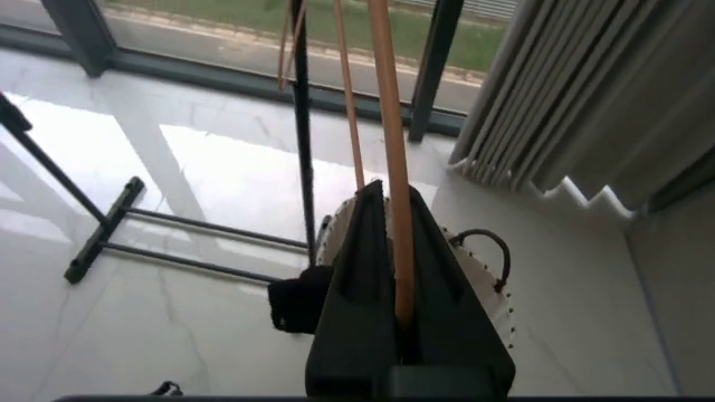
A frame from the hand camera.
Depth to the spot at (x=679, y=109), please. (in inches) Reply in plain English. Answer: From the viewpoint of this photo, the spot at (x=679, y=109) is 43.3 inches away.
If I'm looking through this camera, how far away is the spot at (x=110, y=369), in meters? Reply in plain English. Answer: In camera coordinates, the spot at (x=110, y=369) has a depth of 1.012 meters.
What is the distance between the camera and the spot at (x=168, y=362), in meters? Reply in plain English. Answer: The range from the camera to the spot at (x=168, y=362) is 1.034 meters.
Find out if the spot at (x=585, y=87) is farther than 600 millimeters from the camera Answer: yes
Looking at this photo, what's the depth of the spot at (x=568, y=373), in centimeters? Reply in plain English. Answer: Seen from the camera, the spot at (x=568, y=373) lies at a depth of 112.0 centimeters.
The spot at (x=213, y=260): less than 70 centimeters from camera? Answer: no
